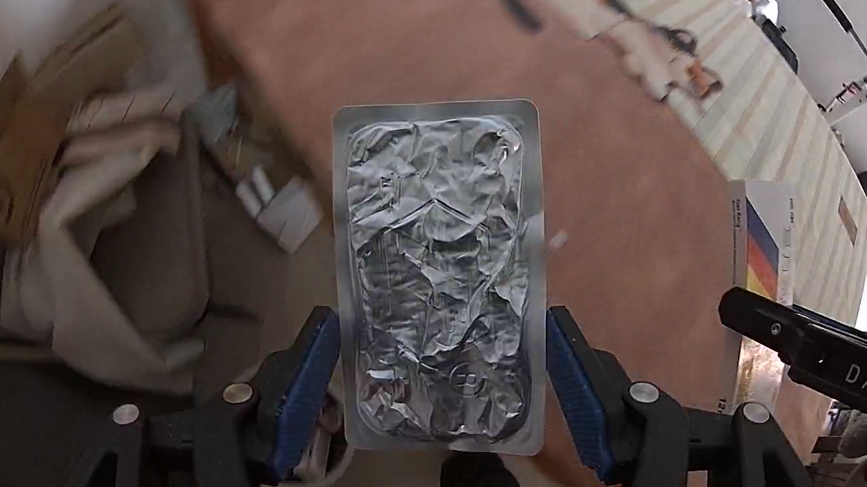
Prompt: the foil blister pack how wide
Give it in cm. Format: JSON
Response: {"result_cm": 6.6}

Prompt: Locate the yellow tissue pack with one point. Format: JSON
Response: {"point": null}

